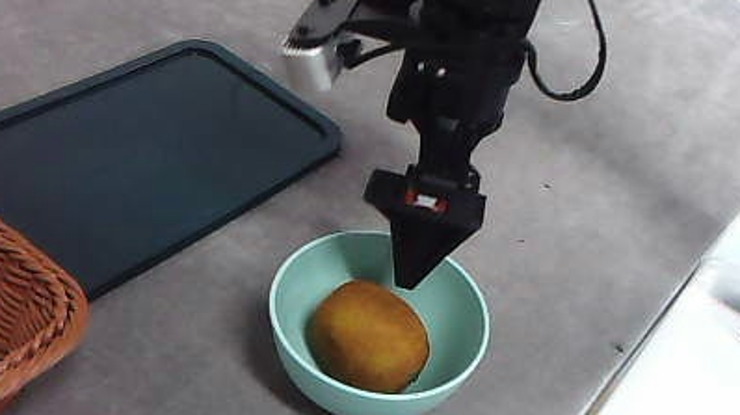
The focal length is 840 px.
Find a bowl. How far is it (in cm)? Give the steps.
Location: (460, 332)
Endpoints: (269, 287), (472, 370)
Apparent size = √((472 - 269)² + (370 - 287)²) = 219 px
True size ≈ 11.8 cm
Depth = focal length × true size / apparent size = 840 × 11.8 / 219 = 45.3 cm
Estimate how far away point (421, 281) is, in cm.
50.7
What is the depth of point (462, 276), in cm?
49.5
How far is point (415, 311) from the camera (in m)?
0.510
